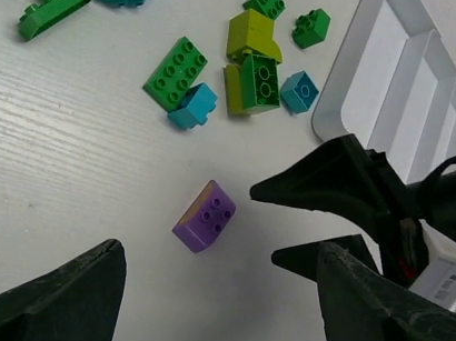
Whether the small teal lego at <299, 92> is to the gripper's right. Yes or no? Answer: Yes
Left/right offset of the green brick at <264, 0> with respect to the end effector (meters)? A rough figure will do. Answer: 0.03 m right
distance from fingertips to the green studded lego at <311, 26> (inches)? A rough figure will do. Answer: Around 15 in
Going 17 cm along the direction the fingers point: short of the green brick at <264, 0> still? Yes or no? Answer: Yes
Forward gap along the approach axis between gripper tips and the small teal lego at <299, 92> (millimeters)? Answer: Around 304 mm
